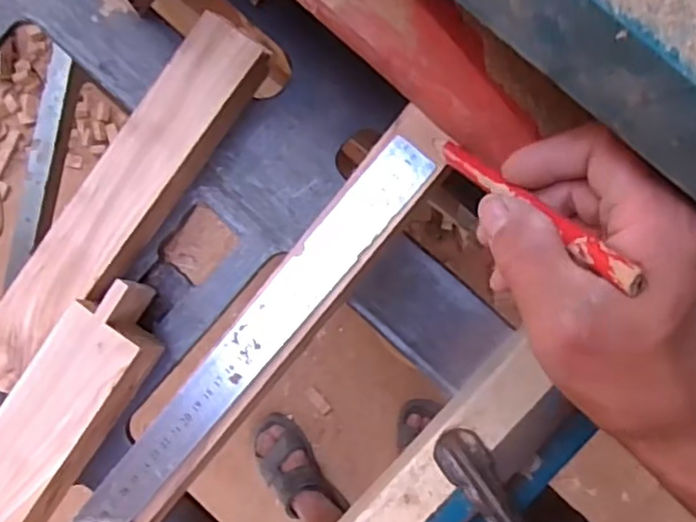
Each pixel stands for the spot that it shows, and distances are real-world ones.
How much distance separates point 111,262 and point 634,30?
0.369 metres

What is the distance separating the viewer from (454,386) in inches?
18.12

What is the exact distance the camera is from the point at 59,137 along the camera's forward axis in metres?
0.760

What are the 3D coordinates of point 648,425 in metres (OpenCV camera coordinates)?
(0.107, 0.060, 0.235)

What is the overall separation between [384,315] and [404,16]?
21.4cm

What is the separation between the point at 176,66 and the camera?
0.459 meters

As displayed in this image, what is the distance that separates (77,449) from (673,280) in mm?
374

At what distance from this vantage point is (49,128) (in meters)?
0.744

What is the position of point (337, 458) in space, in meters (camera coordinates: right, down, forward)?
(-0.023, 0.399, 1.254)

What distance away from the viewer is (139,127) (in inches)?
17.88

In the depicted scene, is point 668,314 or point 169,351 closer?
point 668,314

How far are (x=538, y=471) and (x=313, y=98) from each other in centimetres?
31.1

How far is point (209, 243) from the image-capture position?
492 millimetres

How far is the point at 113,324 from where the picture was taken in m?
0.426

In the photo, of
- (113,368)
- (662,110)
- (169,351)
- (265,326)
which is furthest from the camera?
(169,351)

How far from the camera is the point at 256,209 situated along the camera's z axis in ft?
1.574

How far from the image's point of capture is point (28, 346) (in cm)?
43.9

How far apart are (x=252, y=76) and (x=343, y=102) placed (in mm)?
70

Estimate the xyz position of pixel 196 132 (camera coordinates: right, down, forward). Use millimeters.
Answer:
(-108, -89, 457)

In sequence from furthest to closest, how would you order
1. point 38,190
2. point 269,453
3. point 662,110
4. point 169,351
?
point 269,453, point 38,190, point 169,351, point 662,110

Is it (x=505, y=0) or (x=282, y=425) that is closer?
(x=505, y=0)

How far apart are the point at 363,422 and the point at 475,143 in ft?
3.300

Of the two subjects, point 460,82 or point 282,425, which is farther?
point 282,425
